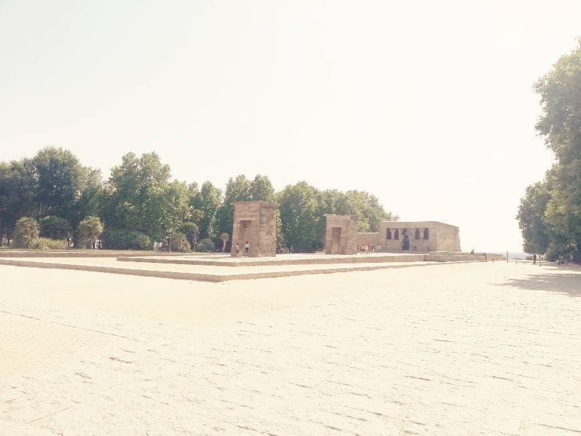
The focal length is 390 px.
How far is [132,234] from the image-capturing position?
1507 inches

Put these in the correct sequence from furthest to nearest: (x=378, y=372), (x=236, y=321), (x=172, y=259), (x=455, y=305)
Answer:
(x=172, y=259) > (x=455, y=305) > (x=236, y=321) > (x=378, y=372)

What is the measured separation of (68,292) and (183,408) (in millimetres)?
7492

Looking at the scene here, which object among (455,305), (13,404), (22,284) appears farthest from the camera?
(22,284)

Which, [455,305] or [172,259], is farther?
[172,259]

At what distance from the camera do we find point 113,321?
6.16m

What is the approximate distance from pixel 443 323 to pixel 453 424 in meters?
3.91

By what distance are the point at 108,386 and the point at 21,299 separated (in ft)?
19.4

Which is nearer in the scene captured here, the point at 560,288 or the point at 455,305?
the point at 455,305

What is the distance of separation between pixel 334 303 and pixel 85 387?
5754 millimetres

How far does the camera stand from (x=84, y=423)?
9.18ft

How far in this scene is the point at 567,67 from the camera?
18.7m

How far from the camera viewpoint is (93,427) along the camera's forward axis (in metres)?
2.74

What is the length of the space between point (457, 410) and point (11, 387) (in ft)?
12.4

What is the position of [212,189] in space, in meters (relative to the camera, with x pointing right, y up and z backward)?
(-10.66, 3.86, -53.47)

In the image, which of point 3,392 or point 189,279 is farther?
point 189,279

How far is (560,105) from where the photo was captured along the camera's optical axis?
763 inches

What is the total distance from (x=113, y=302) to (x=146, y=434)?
231 inches

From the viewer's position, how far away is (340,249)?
33969 millimetres

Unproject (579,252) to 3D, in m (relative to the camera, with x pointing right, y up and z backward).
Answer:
(29.97, -3.56, -40.75)

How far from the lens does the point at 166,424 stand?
280 cm

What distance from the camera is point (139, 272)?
13656mm

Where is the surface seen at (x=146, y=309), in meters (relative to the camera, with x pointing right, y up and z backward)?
(-2.65, -1.68, -7.25)
